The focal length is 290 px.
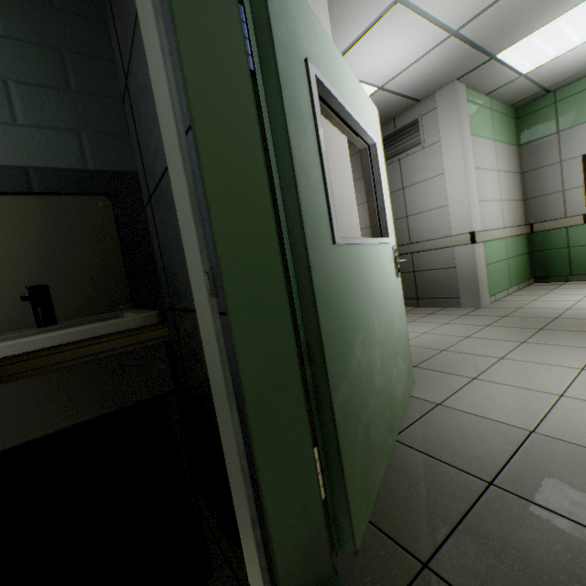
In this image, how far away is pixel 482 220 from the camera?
459 centimetres

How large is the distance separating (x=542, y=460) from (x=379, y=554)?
0.90 meters

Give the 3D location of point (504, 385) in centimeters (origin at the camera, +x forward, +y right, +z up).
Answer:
(204, 147, -65)

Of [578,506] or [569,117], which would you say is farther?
[569,117]

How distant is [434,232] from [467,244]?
1.87 ft

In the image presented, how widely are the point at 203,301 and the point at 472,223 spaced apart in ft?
15.2

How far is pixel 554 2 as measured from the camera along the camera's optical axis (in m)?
3.01

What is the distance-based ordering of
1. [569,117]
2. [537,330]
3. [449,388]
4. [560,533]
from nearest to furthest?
[560,533]
[449,388]
[537,330]
[569,117]

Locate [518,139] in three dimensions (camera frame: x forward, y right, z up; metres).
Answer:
(5.51, 4.25, 2.89)

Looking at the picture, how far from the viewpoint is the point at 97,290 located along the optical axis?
1253 mm

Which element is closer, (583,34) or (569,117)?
(583,34)

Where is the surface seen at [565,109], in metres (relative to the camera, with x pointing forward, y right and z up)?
(4.94, 4.59, 3.10)

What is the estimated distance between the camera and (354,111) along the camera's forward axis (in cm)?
157

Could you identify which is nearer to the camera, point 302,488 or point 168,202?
point 302,488

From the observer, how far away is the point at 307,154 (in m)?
1.00

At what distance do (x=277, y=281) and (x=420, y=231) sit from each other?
15.7 ft

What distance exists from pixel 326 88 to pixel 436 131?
4.21 m

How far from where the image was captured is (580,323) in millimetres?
3020

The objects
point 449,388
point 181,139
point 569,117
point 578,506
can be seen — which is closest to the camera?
point 181,139

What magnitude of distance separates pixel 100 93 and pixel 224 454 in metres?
1.59

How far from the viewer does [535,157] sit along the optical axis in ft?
17.6

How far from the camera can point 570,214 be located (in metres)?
5.12

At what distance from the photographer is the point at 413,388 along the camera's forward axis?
2.22 meters
